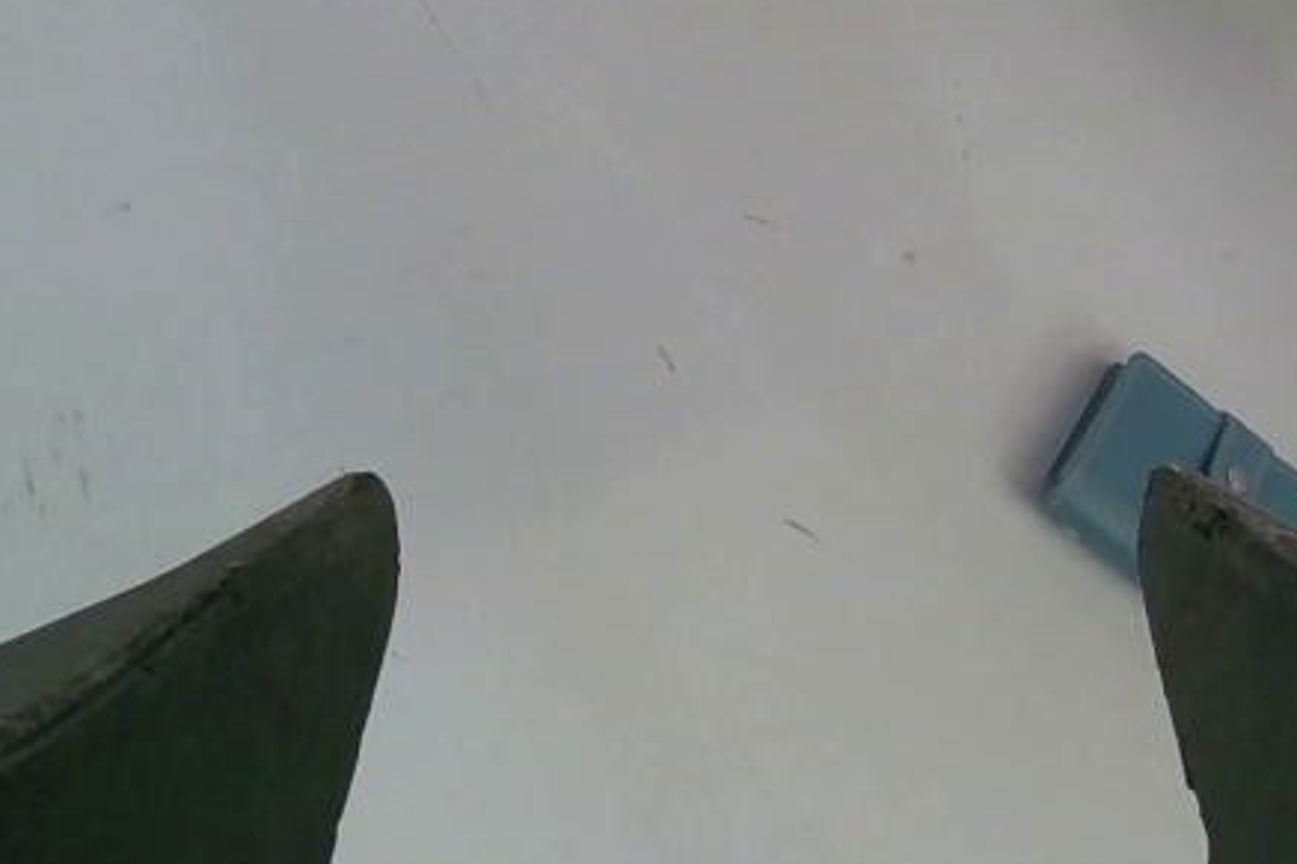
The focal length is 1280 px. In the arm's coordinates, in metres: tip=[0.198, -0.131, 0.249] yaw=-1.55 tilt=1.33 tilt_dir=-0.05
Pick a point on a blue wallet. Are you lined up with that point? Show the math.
Blue wallet: pixel (1153, 426)
Where the gripper would land, going straight down: (509, 758)
Gap right in the picture ≈ 0.210 m
Gap up in the picture ≈ 0.117 m
Picture right, in the arm's axes = (cos(yaw), sin(yaw)) = (cos(-1.55), sin(-1.55)) = (0.021, -1.000)
Picture up, in the arm's axes = (-sin(yaw), cos(yaw)) = (1.000, 0.021)
Move = gap right × picture right + gap up × picture up = 0.210 × (0.021, -1.000) + 0.117 × (1.000, 0.021) = (0.121, -0.208) m
Target = tip + move = (0.198, -0.131) + (0.121, -0.208) = (0.319, -0.339) m
Distance to move = √(0.121² + (-0.208)²) = 0.241 m
Lined up (within 0.02 m)? 0.241 ≥ 0.02, so no
